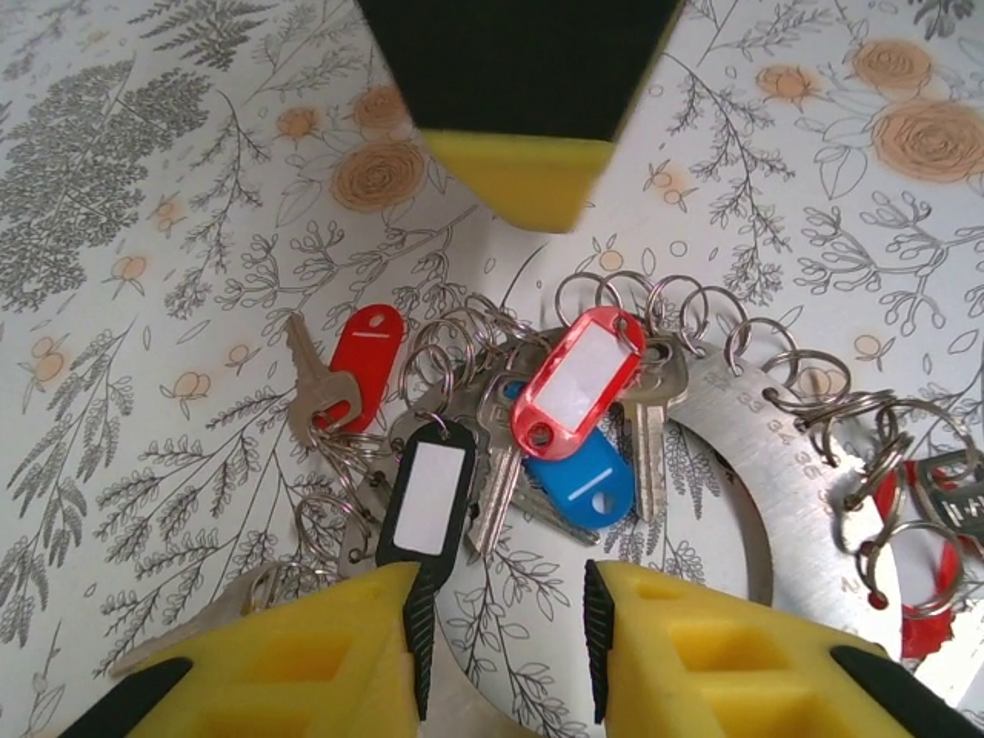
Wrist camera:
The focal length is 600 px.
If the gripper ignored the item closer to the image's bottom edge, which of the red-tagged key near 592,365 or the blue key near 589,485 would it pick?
The red-tagged key.
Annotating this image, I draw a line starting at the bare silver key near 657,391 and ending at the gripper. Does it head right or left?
Left.
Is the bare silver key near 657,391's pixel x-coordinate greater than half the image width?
Yes.
